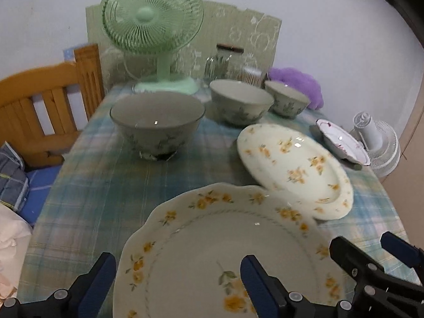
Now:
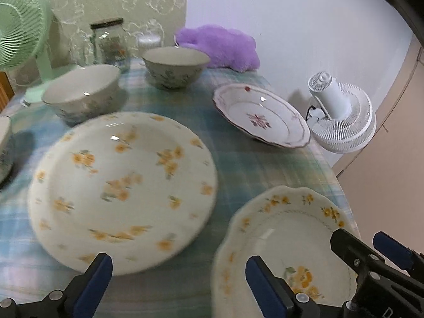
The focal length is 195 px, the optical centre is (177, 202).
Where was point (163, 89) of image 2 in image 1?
[277, 115]
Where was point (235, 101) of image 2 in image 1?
[324, 133]
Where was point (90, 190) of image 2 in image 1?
[279, 174]
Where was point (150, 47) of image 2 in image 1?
[255, 78]
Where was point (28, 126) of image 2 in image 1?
hidden
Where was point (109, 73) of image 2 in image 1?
[254, 92]
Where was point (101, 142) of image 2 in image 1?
[271, 142]
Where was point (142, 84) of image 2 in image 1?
hidden
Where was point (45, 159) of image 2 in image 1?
[243, 141]
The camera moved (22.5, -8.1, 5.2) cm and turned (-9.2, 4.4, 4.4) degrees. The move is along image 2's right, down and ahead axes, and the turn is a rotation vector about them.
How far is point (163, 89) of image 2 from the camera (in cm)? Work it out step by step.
Match in image 1: (277, 115)
Lens distortion: too large to triangulate
Depth ≈ 33.0 cm
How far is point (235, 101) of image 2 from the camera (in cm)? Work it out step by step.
Match in image 1: (324, 133)
Lens distortion: too large to triangulate
Depth ≈ 30.8 cm
